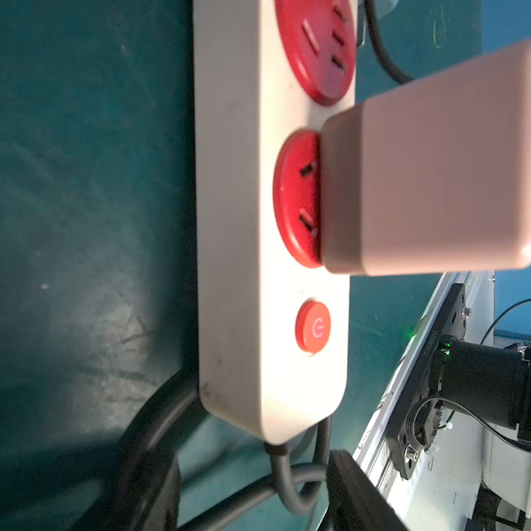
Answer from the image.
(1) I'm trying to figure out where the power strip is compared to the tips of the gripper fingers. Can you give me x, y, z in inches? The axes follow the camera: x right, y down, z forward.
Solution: (0.2, -0.9, -0.5)
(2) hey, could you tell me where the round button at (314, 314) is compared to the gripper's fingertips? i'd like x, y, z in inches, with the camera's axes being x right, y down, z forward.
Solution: (0.7, -1.6, -0.3)
